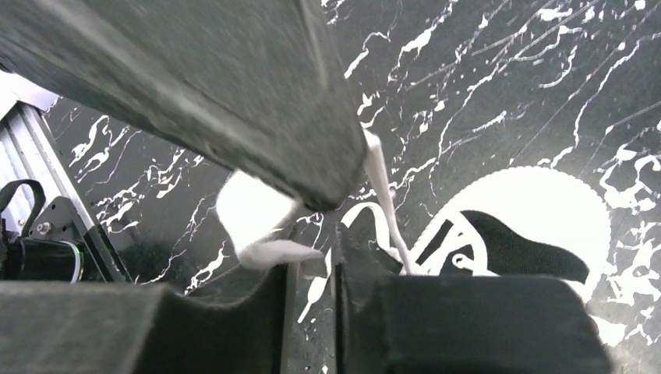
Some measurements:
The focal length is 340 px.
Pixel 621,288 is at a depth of twenty centimetres.
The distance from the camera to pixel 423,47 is twenty-nine centimetres.
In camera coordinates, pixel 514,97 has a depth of twenty-five centimetres.
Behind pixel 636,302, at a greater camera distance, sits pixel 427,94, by eight centimetres.
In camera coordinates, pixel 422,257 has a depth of twenty centimetres.
